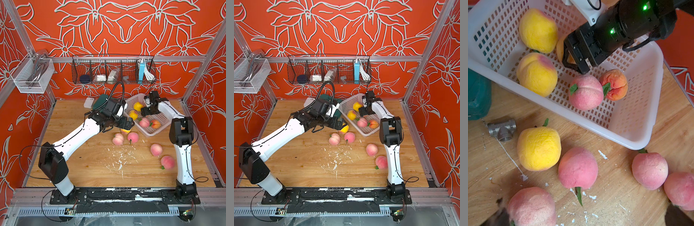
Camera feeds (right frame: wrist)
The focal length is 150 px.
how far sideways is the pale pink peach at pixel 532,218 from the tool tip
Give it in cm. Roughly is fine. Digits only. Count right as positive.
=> -7
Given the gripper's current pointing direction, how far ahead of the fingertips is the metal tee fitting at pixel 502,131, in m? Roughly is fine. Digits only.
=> 0.19
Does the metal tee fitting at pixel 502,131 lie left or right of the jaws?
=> left
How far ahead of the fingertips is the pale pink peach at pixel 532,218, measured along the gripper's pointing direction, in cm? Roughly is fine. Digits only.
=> 8
